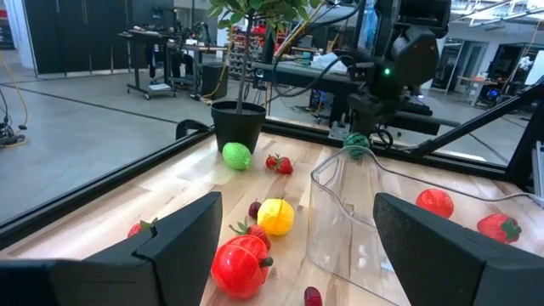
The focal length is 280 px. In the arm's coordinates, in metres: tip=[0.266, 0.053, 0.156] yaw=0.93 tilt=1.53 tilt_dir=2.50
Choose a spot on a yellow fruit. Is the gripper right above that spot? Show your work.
Yellow fruit: at (275, 216)
Spot straight below the gripper: below the picture
Error right in the picture ≈ 0.007 m
Error up in the picture ≈ 0.210 m
Picture right, in the arm's axes = (cos(yaw), sin(yaw)) = (cos(0.93), sin(0.93)) = (0.598, 0.802)
Picture up, in the arm's axes = (-sin(yaw), cos(yaw)) = (-0.802, 0.598)
Move = error right × picture right + error up × picture up = 0.007 × (0.598, 0.802) + 0.210 × (-0.802, 0.598) = (-0.164, 0.131) m
New position = tip + move = (0.266, 0.053) + (-0.164, 0.131) = (0.102, 0.184) m
Distance to move = √((-0.164)² + 0.131²) = 0.210 m
Lined up (within 0.02 m)? 0.210 ≥ 0.02, so no
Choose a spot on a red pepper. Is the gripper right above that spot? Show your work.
Red pepper: at (240, 265)
Spot straight below the gripper: below the picture
Error right in the picture ≈ -0.028 m
Error up in the picture ≈ 0.105 m
Picture right, in the arm's axes = (cos(yaw), sin(yaw)) = (cos(0.93), sin(0.93)) = (0.598, 0.802)
Picture up, in the arm's axes = (-sin(yaw), cos(yaw)) = (-0.802, 0.598)
Move = error right × picture right + error up × picture up = -0.028 × (0.598, 0.802) + 0.105 × (-0.802, 0.598) = (-0.101, 0.040) m
New position = tip + move = (0.266, 0.053) + (-0.101, 0.040) = (0.165, 0.093) m
Distance to move = √((-0.101)² + 0.040²) = 0.109 m
Lined up (within 0.02 m)? 0.109 ≥ 0.02, so no
